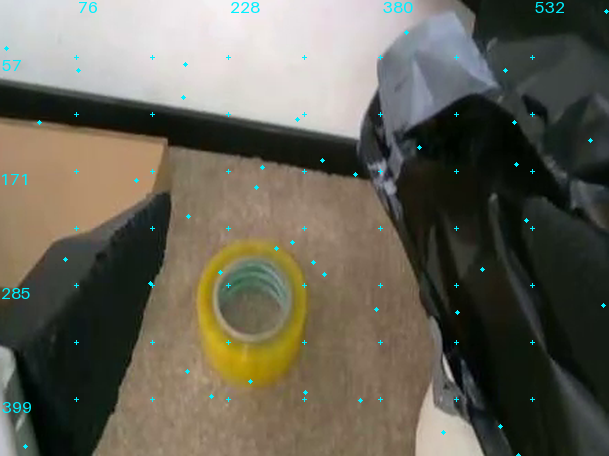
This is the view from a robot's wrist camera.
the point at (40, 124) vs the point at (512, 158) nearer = The point at (512, 158).
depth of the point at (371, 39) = 553 millimeters.
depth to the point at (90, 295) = 88 millimeters.
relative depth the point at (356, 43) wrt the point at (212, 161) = -102 millimeters.
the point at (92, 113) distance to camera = 637 millimeters.
